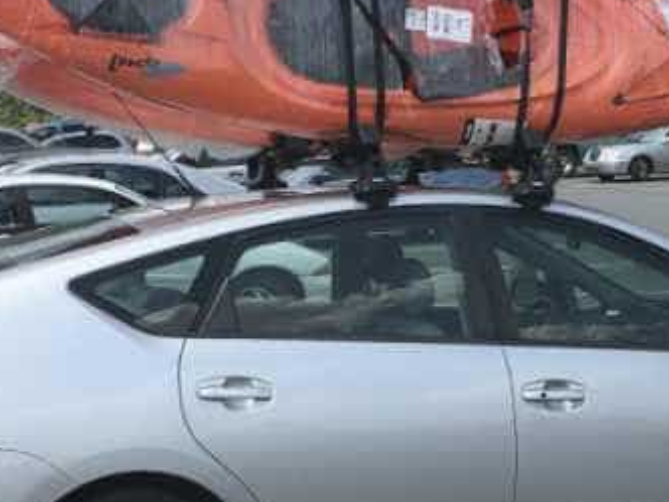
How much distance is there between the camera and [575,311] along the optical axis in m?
5.01

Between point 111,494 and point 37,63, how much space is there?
5.85 ft

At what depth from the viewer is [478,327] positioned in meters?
4.89

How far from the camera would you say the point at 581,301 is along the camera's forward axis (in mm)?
5036

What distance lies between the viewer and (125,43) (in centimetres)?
504

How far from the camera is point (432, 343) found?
4826 mm

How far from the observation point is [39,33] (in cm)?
503

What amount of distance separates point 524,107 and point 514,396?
1.10m

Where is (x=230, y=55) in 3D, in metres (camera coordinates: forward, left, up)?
(5.05, 0.34, 0.63)

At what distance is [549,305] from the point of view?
4996mm

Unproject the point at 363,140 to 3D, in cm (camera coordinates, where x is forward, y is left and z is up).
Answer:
(518, -10, 37)

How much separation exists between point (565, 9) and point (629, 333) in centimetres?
120

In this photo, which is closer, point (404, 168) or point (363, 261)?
point (363, 261)

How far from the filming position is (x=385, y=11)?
5.19 m

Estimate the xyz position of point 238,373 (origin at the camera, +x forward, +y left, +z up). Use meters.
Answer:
(4.61, 0.28, -0.36)

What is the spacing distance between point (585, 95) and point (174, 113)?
145 centimetres

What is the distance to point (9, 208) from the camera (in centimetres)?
1122

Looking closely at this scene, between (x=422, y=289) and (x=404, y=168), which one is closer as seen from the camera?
(x=422, y=289)

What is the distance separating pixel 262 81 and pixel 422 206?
66 cm

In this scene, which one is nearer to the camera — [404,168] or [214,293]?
[214,293]

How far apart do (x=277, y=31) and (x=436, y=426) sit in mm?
1420
